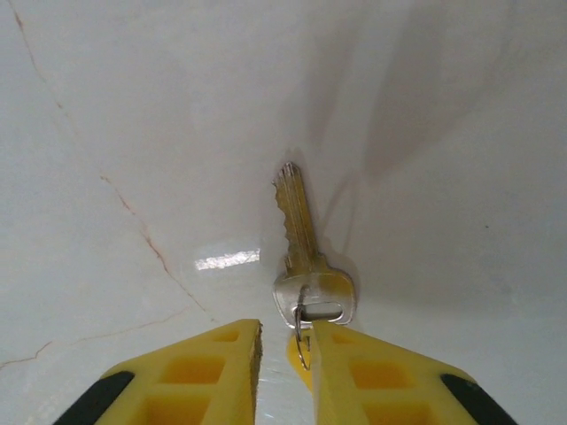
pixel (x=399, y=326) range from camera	105 mm
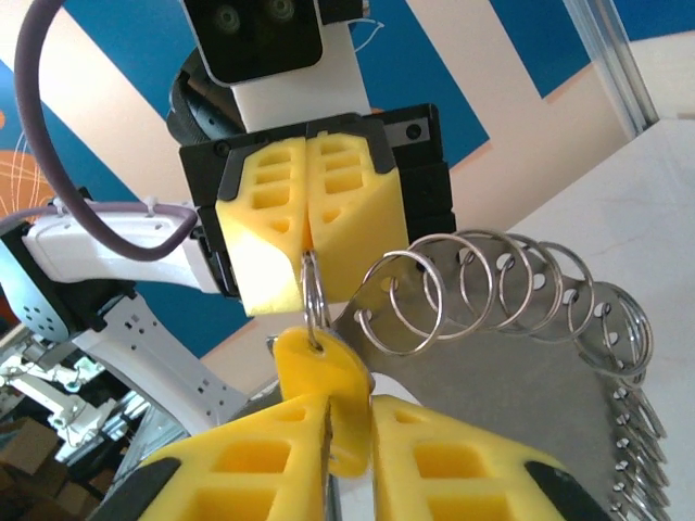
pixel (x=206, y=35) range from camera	139 mm
